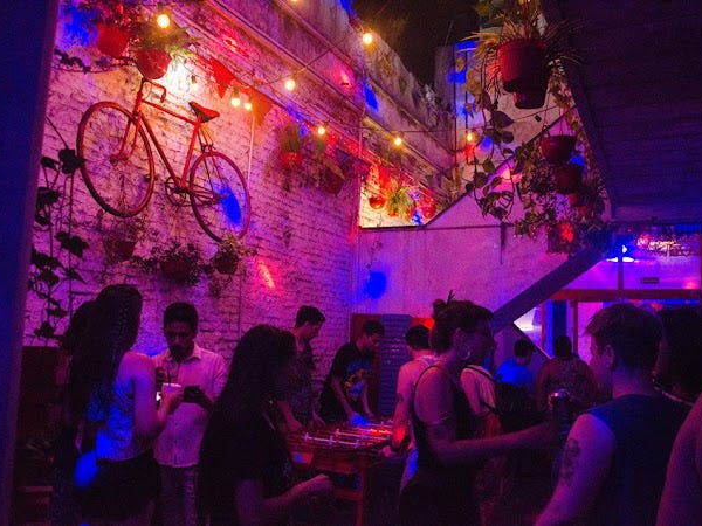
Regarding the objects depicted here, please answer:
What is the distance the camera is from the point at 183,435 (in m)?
4.10

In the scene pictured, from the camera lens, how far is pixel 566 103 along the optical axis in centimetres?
474

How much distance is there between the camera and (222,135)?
7421 millimetres

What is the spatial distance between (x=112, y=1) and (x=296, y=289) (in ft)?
13.7

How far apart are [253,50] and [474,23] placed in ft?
23.4

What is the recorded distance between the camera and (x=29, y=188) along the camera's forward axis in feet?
4.45

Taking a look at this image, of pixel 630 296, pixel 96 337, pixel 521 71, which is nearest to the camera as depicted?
pixel 96 337

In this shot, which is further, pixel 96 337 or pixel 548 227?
pixel 548 227

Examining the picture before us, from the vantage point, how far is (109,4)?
214 inches

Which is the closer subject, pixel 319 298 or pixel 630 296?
pixel 319 298

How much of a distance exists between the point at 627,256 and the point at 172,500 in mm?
9077

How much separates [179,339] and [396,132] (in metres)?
7.89

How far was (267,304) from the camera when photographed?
7.91 meters

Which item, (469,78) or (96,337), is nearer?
(96,337)

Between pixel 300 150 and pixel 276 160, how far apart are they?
0.33m

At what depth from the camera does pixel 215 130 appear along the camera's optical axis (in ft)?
24.0

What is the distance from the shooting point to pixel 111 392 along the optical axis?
2.81m

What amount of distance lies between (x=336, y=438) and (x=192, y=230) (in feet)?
9.74

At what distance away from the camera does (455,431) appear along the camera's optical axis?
269 cm

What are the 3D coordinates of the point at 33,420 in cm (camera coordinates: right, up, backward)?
(-219, -109, -451)

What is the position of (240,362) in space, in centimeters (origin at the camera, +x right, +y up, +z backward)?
(-40, -36, -238)

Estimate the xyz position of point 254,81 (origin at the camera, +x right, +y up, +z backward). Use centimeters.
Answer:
(-116, 218, -784)

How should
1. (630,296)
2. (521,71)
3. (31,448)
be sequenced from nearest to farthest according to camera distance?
(521,71) < (31,448) < (630,296)
